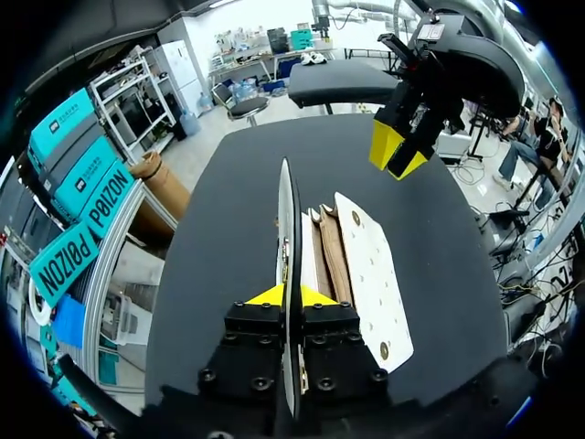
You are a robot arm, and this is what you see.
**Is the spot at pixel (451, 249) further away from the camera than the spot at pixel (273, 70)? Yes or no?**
No

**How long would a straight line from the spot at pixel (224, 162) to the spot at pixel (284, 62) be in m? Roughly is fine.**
4.34

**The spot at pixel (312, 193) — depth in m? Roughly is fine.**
0.40

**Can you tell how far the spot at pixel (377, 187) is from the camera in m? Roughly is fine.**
0.37

